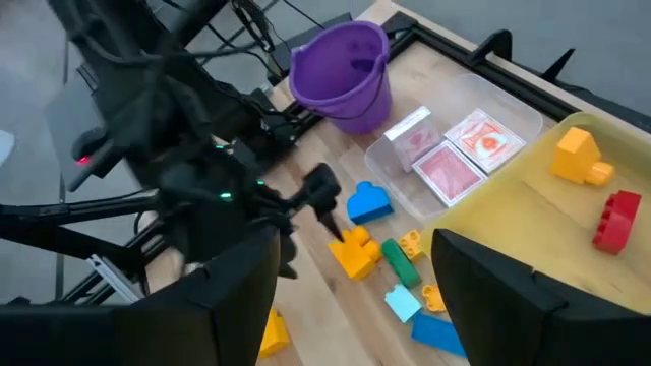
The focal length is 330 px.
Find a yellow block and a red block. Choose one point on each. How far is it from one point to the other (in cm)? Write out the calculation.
Yellow block: pixel (580, 158), depth ≈ 37.8 cm
Red block: pixel (615, 220), depth ≈ 35.0 cm
Difference across the image ≈ 7.1 cm
Depth difference = 37.8 − 35.0 = 2.8 cm
Total distance = √(difference across the image² + depth difference²) = √(7.1² + 2.8²) = 7.6 cm
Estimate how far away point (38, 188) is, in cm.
288.1
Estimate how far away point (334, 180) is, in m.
0.36
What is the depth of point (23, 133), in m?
3.51
